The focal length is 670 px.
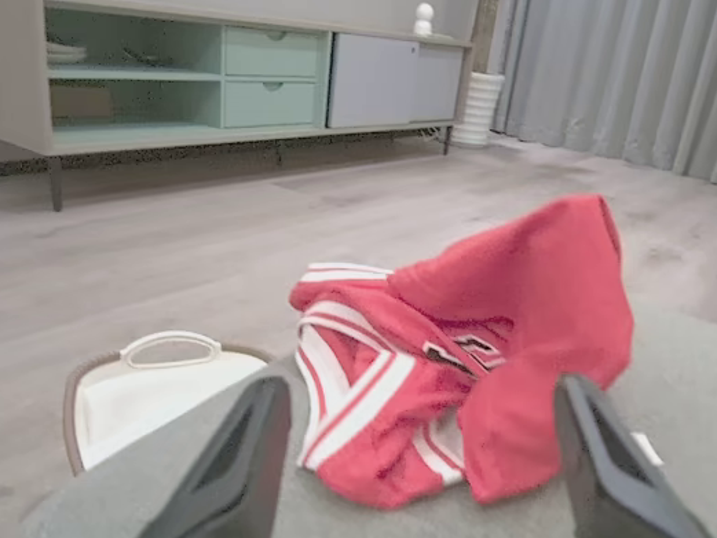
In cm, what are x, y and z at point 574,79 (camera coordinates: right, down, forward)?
(123.7, -107.7, 386.6)

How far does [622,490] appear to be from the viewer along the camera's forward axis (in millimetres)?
81

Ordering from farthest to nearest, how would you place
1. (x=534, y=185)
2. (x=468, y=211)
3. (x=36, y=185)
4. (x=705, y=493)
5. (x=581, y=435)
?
(x=534, y=185), (x=468, y=211), (x=36, y=185), (x=705, y=493), (x=581, y=435)

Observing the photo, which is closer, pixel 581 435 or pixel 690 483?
pixel 581 435

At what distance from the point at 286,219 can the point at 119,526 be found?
5.558 feet

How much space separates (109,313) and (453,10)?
2769mm

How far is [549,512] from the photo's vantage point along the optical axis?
271 mm

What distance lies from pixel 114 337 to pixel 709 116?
10.974 feet

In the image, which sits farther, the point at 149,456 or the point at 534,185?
the point at 534,185

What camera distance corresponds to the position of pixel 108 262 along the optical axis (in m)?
1.522

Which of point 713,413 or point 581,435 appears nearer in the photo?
point 581,435

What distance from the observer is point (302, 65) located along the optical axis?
90.27 inches

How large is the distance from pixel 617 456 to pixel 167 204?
197.3 cm

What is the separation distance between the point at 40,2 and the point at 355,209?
3.189ft

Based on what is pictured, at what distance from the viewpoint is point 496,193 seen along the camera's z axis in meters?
2.576

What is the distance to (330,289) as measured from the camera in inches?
16.12

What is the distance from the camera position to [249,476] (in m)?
0.085

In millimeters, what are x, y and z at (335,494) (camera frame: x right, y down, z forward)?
(-10, 97, 283)

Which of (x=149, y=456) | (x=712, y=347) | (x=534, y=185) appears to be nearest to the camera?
(x=149, y=456)

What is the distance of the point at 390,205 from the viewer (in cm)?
223.1

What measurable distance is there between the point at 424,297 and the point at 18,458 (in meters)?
0.729

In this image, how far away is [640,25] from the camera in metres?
3.615

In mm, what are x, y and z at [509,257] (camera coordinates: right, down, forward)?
(73, -5, 320)
